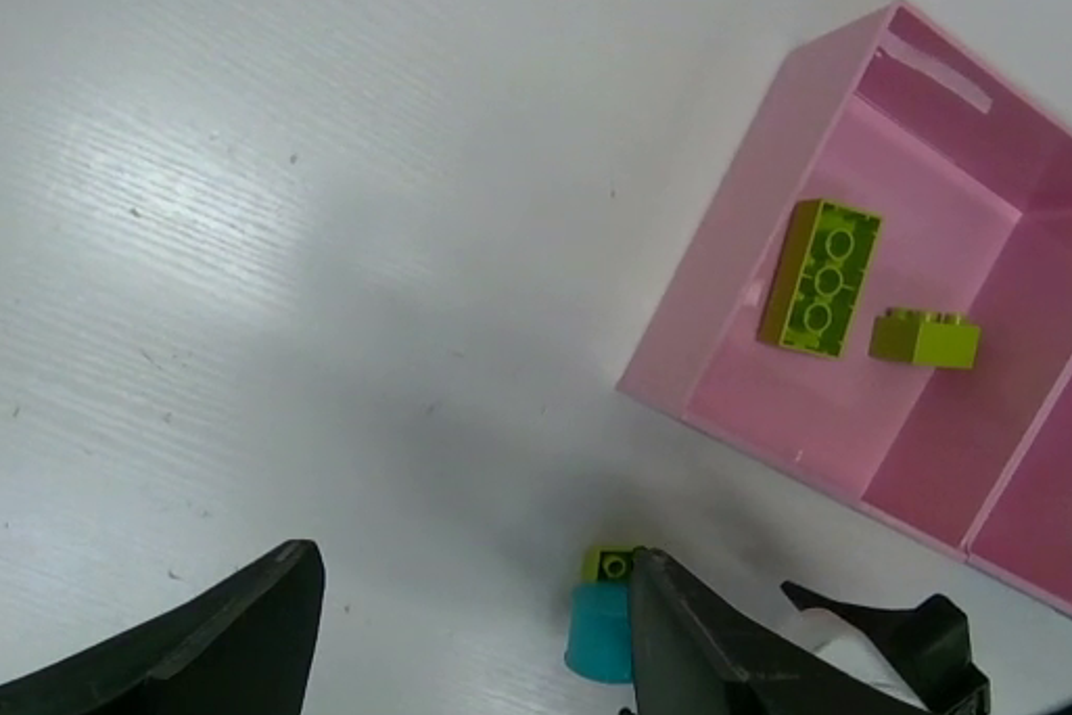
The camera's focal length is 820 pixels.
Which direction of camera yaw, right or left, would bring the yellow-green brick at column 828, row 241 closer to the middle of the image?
right
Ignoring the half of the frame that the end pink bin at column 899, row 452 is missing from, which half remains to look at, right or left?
right
